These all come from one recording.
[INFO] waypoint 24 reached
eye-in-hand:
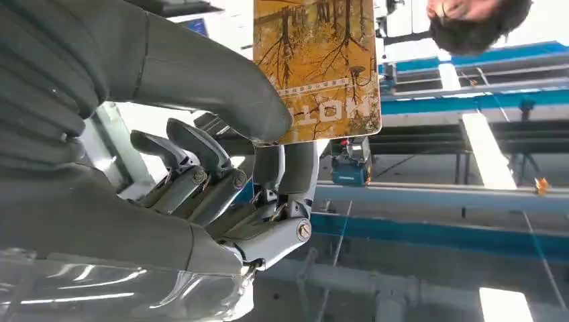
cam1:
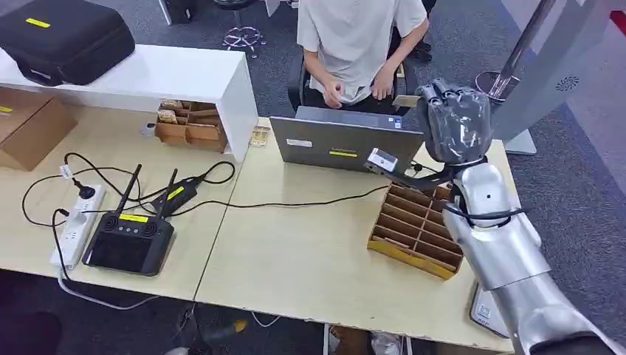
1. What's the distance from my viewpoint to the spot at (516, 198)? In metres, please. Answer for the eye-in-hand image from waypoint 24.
1.96
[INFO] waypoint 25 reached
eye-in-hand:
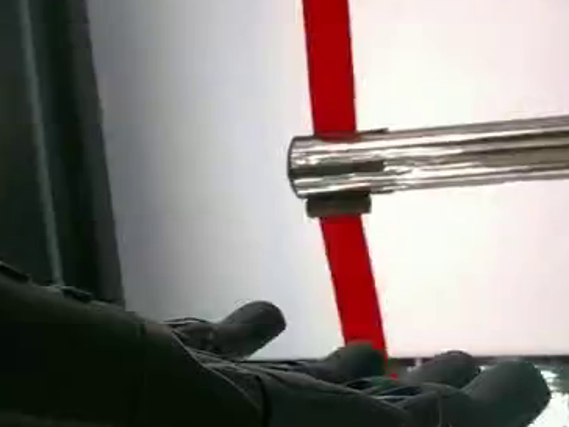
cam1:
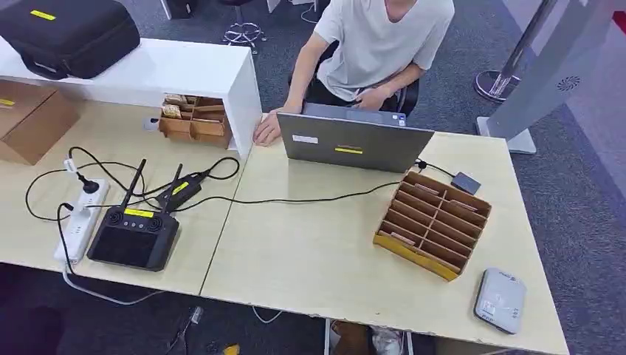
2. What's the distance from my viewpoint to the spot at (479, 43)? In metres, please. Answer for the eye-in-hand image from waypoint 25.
2.65
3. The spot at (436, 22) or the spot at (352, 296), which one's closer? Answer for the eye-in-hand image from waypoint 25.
spot at (352, 296)
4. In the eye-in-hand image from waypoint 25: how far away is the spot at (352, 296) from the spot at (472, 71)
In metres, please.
2.17
